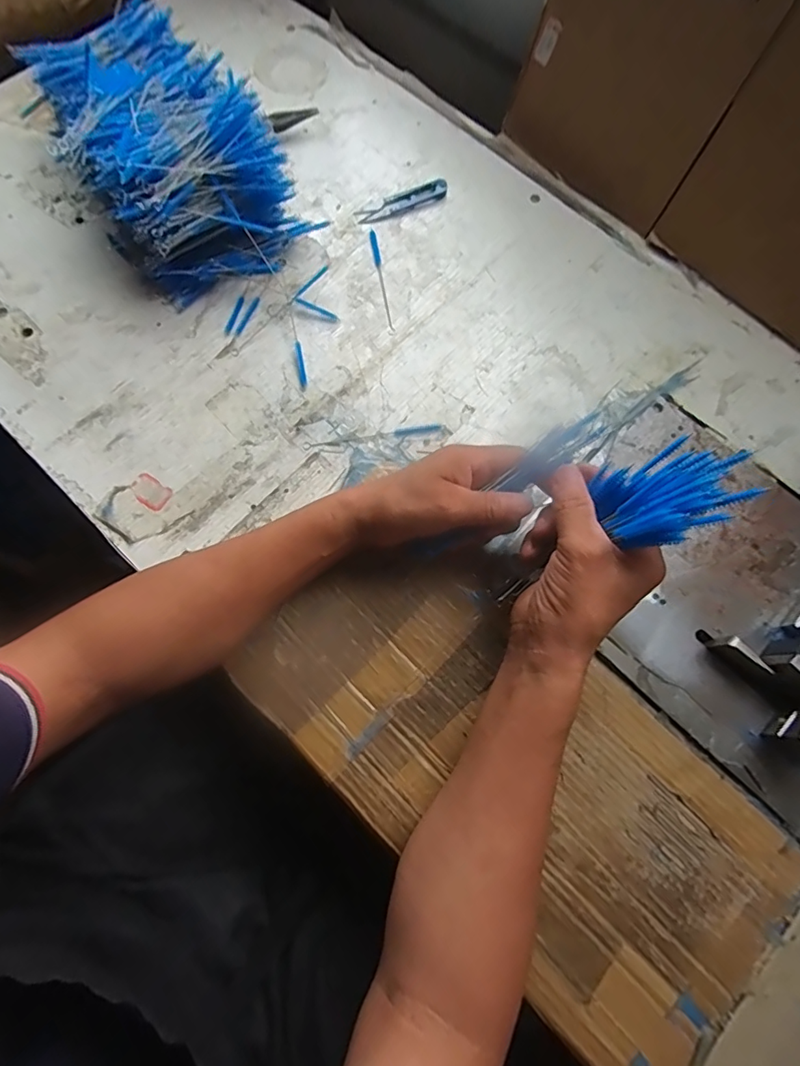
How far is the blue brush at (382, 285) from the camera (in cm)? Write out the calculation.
Edges: (370, 229), (393, 331)
True size across the view: about 10.6 cm
Size in the image = sqrt((393 - 370)^2 + (331 - 229)^2) = 105 px
Focal length: about 500 px
Distance from the camera = focal length * true size / size in the image = 500 * 10.6 / 105 = 50.5 cm
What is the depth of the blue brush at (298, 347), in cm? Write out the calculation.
Edges: (291, 314), (305, 390)
True size across the view: about 7.4 cm
Size in the image = sqrt((305 - 291)^2 + (390 - 314)^2) = 77 px
Distance from the camera = focal length * true size / size in the image = 500 * 7.4 / 77 = 48.1 cm
